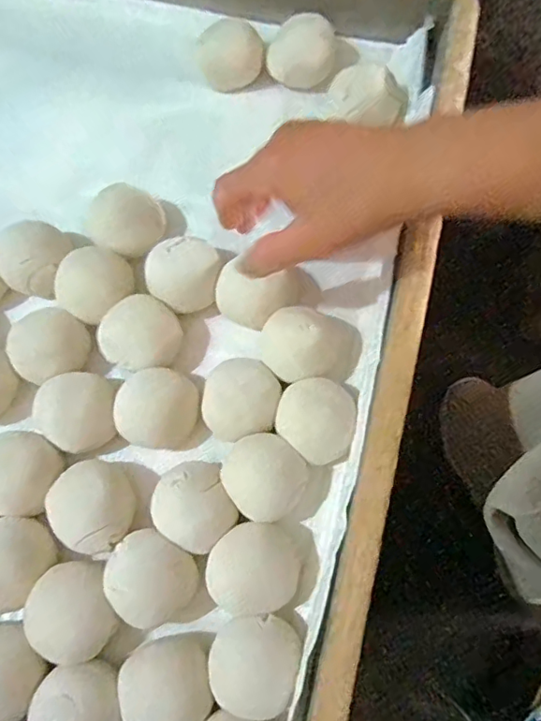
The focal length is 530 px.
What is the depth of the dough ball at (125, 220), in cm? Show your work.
Edge pixels: (89, 204), (163, 236)
Real span ≈ 6.0 cm
Span in pixels = sqrt((163 - 89)^2 + (236 - 204)^2) = 81 px
Distance from the camera = focal length * real span / span in pixels = 530 * 6.0 / 81 = 39.3 cm
